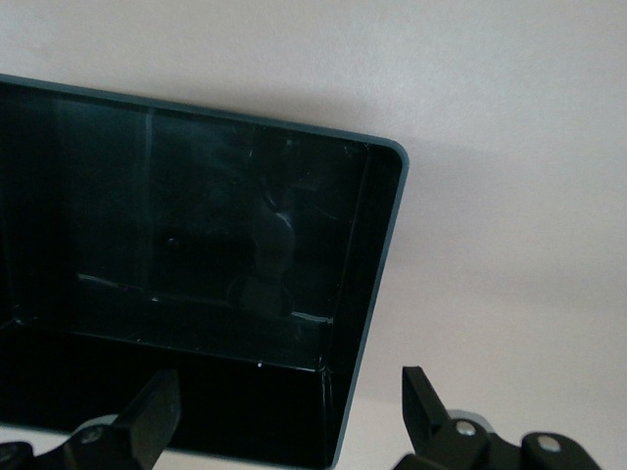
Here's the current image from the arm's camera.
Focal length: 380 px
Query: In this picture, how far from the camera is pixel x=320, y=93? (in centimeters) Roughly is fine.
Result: 29
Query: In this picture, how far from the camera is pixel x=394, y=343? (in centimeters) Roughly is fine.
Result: 36
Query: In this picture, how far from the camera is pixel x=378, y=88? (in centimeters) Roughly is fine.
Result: 28
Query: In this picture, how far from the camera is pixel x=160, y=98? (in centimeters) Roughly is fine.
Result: 29
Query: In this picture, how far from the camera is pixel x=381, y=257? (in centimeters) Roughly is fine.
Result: 22
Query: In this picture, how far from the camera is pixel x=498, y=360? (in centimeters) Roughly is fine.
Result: 36
